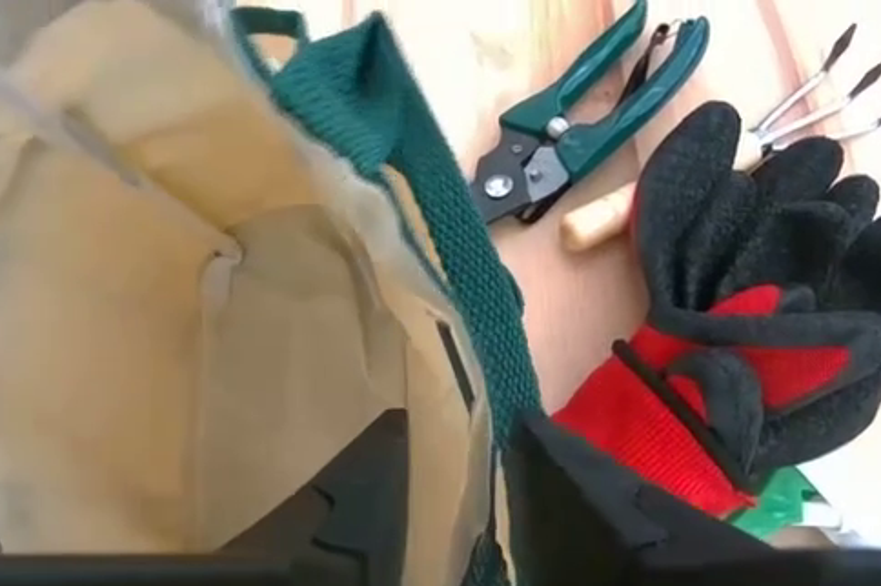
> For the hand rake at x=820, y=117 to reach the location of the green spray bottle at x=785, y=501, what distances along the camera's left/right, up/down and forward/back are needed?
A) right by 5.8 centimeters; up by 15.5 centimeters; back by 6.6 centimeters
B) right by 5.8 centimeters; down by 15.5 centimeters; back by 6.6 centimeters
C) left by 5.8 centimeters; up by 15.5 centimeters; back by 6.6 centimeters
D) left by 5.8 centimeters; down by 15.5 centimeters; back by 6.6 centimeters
D
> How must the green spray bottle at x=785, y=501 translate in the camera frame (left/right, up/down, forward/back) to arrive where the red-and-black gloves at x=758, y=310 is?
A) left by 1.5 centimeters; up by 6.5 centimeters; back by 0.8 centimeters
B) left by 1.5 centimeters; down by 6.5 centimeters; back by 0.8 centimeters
A
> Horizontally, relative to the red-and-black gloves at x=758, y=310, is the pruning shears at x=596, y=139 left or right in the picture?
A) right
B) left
B
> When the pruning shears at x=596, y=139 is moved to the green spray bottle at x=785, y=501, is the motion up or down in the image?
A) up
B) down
B
